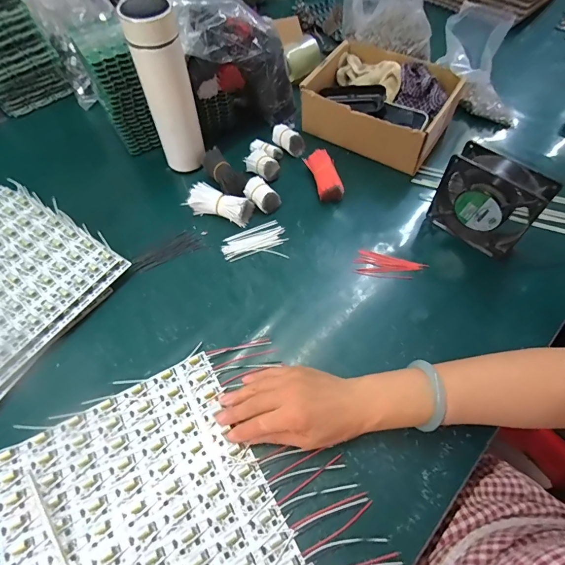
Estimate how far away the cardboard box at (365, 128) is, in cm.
61.4
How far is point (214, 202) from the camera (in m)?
0.531
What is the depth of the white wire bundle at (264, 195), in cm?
55.7
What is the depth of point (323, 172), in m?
0.564
